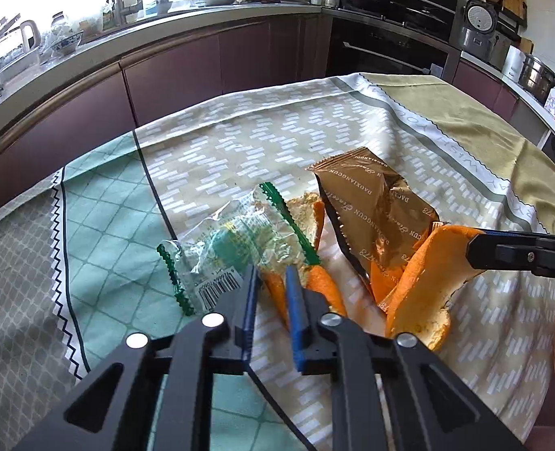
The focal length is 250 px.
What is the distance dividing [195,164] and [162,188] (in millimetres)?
34

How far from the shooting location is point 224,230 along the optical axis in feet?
0.423

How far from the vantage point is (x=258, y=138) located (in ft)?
0.714

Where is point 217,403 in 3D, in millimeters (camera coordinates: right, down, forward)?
(-27, 85, 94)

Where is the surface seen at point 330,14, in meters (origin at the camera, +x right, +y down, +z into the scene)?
(0.344, -1.290, 1.104)

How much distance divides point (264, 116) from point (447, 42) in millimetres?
1651

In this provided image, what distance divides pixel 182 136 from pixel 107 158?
77mm

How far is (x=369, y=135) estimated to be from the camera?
9.13 inches

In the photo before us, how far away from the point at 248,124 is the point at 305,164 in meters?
0.077

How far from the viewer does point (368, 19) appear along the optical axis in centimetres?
104.2

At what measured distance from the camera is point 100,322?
0.108 metres

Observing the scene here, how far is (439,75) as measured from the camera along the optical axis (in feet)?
3.554

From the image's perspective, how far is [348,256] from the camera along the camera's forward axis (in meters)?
0.138

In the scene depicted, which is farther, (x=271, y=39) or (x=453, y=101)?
(x=271, y=39)

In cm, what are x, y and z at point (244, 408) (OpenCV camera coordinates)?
(-1.5, 8.6, 9.3)

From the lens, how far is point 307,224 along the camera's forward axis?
0.142 metres

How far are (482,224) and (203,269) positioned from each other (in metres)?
0.231

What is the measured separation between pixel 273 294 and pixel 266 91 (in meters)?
0.241

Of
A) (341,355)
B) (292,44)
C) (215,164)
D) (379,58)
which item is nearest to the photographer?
(341,355)

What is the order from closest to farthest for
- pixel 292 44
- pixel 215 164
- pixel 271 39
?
pixel 215 164
pixel 271 39
pixel 292 44

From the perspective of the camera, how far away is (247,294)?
0.313 feet

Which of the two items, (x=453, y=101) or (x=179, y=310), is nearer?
(x=179, y=310)
